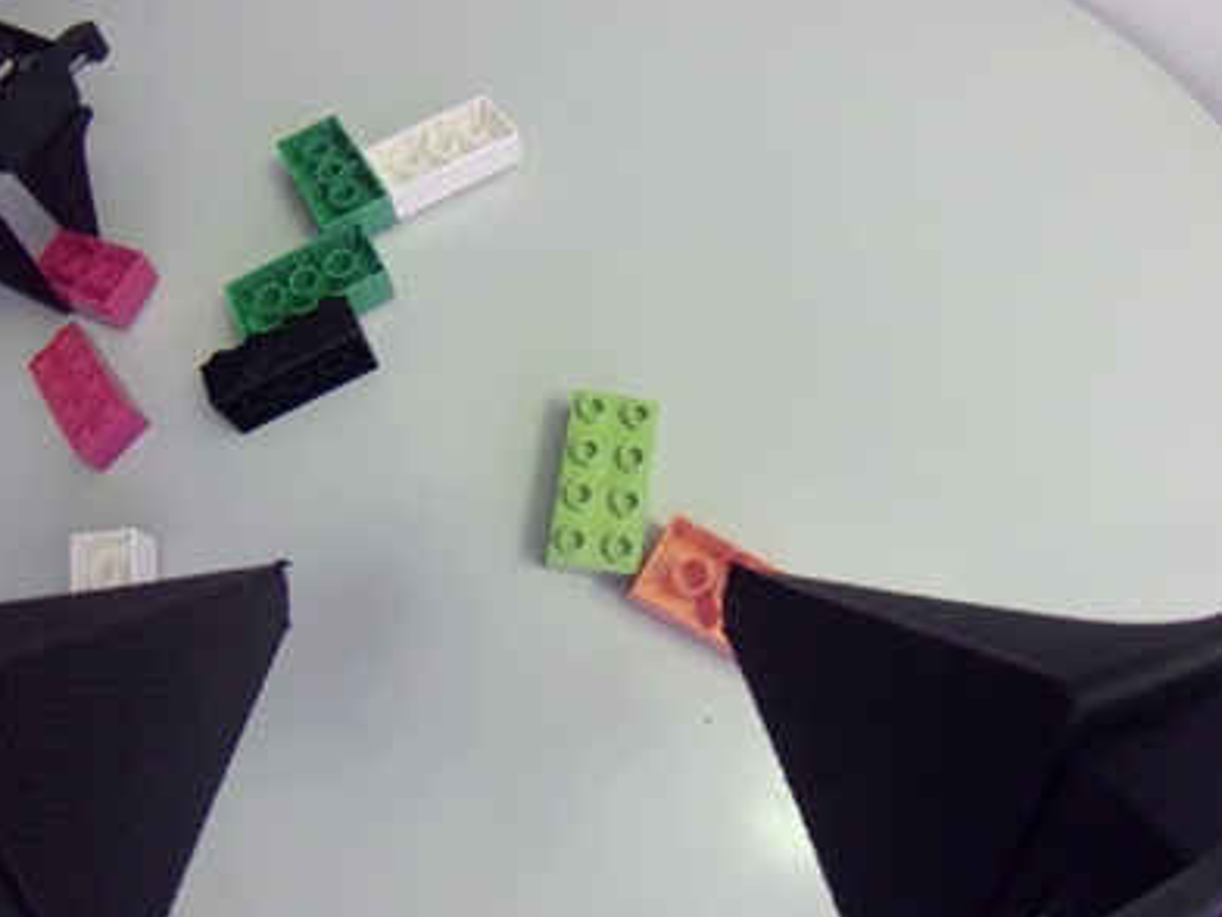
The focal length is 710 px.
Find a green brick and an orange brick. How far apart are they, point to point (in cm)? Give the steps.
Green brick: at (609, 435), depth ≈ 24.6 cm
Orange brick: at (678, 591), depth ≈ 22.7 cm
Gap across the image ≈ 5.6 cm
Depth gap = 24.6 - 22.7 = 1.9 cm
Straight-line distance = √(gap across the image² + depth gap²) = √(5.6² + 1.9²) = 5.9 cm
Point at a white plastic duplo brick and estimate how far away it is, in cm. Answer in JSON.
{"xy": [456, 151], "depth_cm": 30.3}
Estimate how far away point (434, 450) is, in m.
0.266
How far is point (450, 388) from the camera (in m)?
0.275
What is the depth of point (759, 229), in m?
0.300
